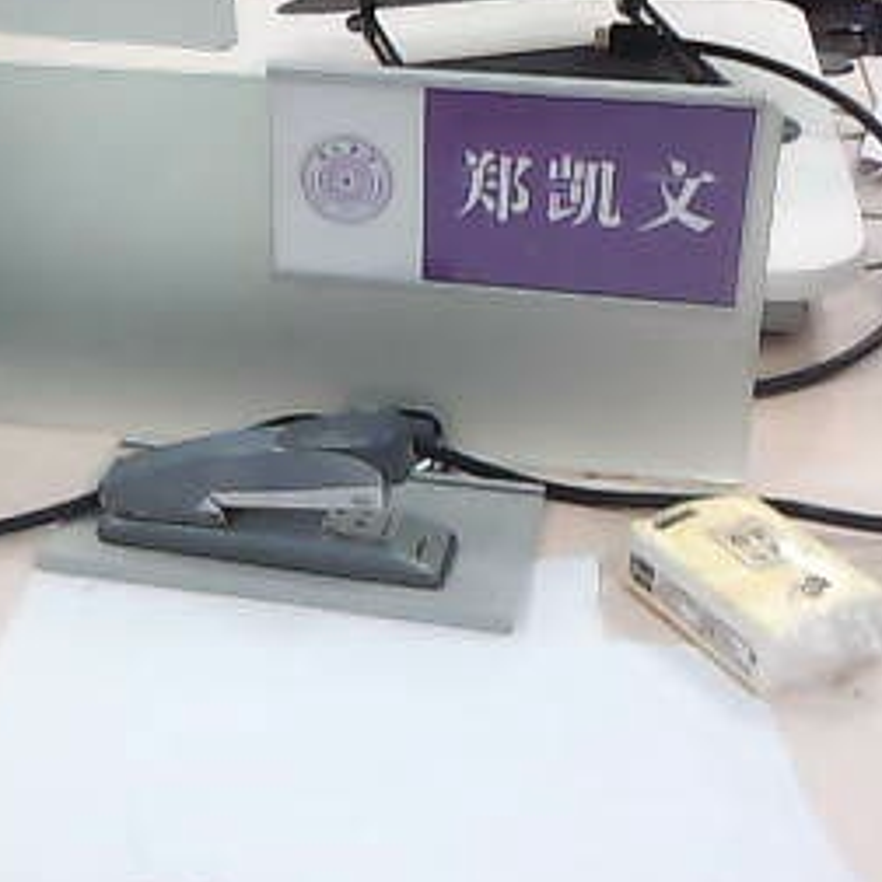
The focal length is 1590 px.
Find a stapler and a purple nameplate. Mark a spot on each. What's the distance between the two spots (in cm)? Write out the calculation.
Stapler: pixel (288, 495), depth ≈ 58.3 cm
Purple nameplate: pixel (554, 190), depth ≈ 59.3 cm
Difference in the image plane ≈ 15.0 cm
Depth difference = 59.3 − 58.3 = 1.0 cm
Total distance = √(difference in the image plane² + depth difference²) = √(15.0² + 1.0²) = 15.0 cm
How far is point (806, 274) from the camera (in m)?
0.705
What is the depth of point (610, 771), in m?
0.495
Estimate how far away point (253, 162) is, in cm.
61.8
